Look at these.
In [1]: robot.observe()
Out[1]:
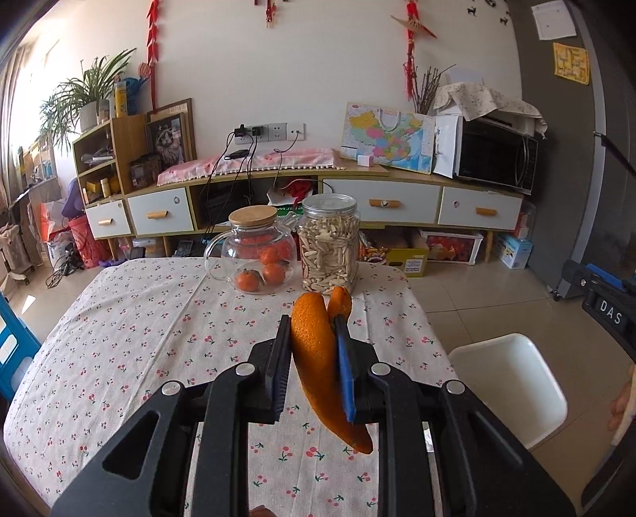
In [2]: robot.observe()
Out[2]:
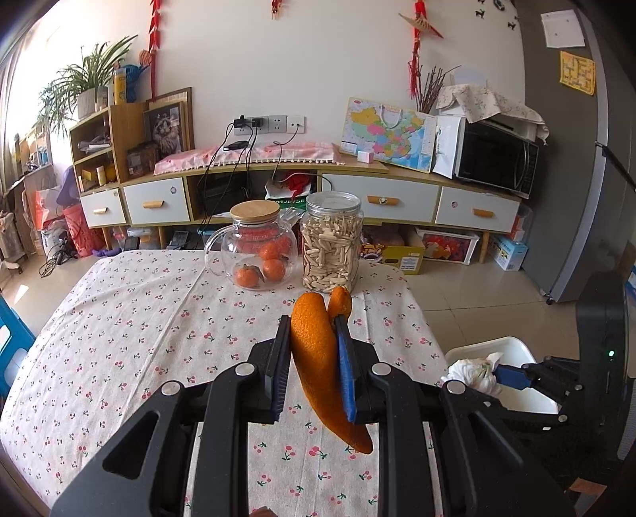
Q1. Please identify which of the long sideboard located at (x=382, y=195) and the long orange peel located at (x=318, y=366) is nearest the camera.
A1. The long orange peel sits closer.

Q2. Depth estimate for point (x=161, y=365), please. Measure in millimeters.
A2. Estimated at 266 mm.

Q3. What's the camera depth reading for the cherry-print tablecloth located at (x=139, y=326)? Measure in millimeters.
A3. The depth is 317 mm.

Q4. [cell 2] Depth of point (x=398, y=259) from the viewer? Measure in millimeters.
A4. I'd say 957 mm.

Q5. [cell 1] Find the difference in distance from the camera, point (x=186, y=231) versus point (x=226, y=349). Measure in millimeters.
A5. Something like 683 mm.

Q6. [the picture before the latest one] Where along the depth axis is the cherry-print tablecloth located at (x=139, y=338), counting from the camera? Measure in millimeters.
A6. 311 mm or so.

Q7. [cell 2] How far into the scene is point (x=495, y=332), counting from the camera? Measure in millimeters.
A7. Roughly 699 mm.

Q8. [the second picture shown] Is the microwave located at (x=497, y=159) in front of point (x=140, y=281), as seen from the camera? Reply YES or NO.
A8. NO

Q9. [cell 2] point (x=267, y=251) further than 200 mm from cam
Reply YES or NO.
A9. YES

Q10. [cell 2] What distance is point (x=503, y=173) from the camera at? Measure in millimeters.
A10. 752 mm or so.

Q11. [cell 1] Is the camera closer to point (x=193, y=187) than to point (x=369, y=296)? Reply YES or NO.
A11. NO

